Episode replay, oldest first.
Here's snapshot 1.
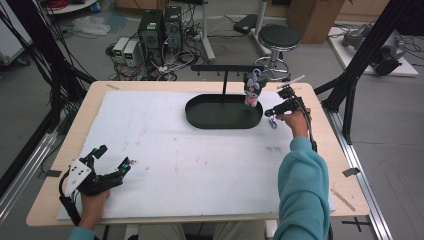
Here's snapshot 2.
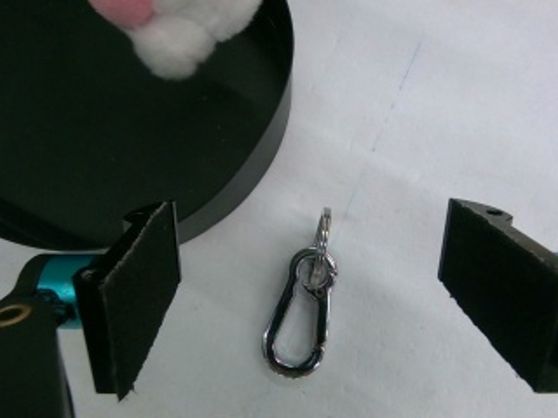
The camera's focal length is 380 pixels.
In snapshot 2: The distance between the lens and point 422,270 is fifteen centimetres.
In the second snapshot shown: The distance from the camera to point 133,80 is seventeen centimetres.
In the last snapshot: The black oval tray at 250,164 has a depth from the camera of fourteen centimetres.
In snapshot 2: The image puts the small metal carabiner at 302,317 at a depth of fifteen centimetres.
